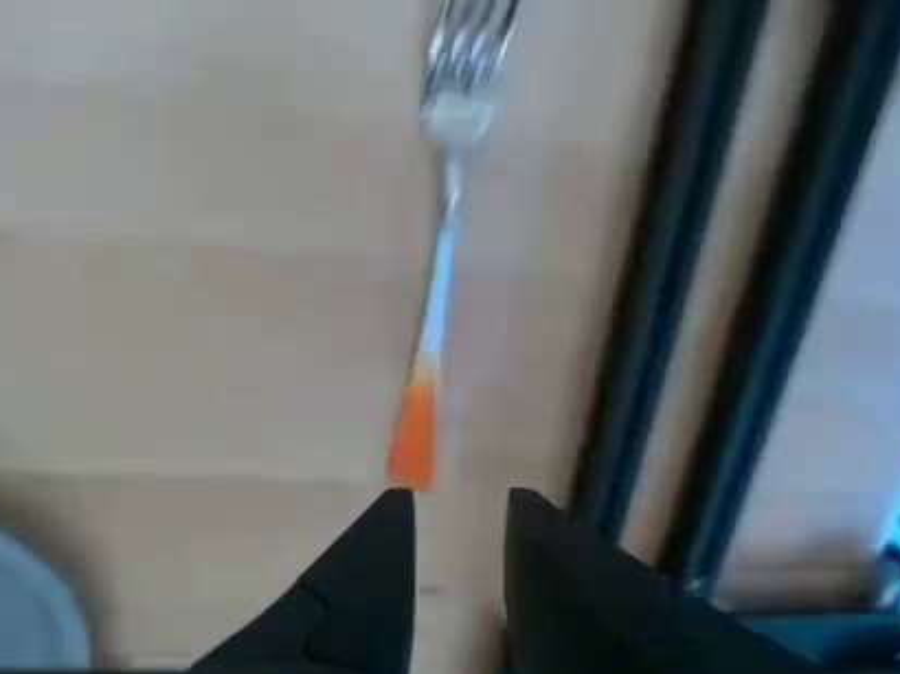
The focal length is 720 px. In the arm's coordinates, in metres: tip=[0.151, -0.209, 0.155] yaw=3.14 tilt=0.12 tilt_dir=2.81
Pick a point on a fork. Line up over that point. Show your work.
Fork: pixel (440, 264)
Where the gripper would land: (376, 268)
Gap right in the image ~ 0.024 m
Gap up in the image ~ 0.001 m
Image right, in the arm's axes = (cos(yaw), sin(yaw)) = (cos(3.14), sin(3.14)) = (-1.000, 0.002)
Image up, in the arm's axes = (-sin(yaw), cos(yaw)) = (-0.002, -1.000)
Move = gap right * image right + gap up * image up = 0.024 * (-1.000, 0.002) + 0.001 * (-0.002, -1.000) = (-0.024, -0.001) m
New position = tip + move = (0.151, -0.209) + (-0.024, -0.001) = (0.127, -0.210) m
Distance to move = sqrt((-0.024)**2 + (-0.001)**2) = 0.024 m
Already lined up (within 0.02 m)? 0.024 >= 0.02, so no
